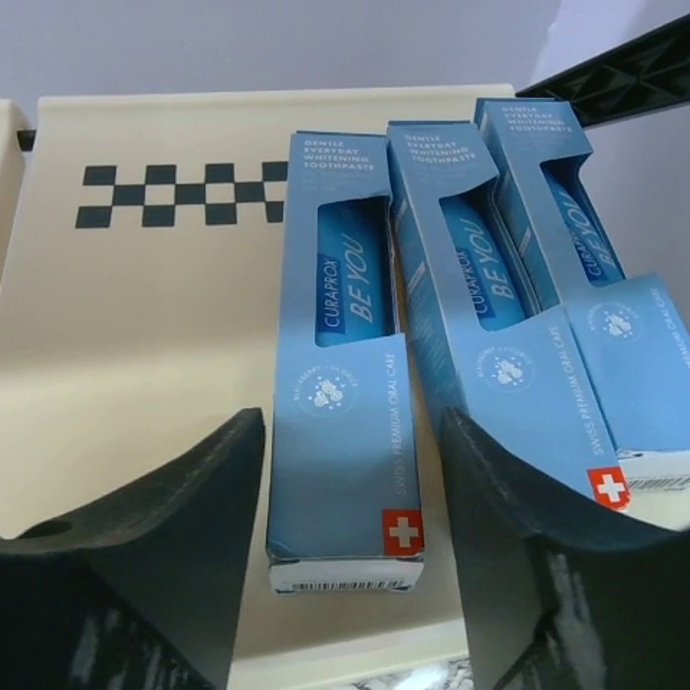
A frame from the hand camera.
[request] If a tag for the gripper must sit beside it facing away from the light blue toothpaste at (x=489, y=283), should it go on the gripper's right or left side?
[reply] left
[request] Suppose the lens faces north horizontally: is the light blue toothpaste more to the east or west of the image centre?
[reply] east
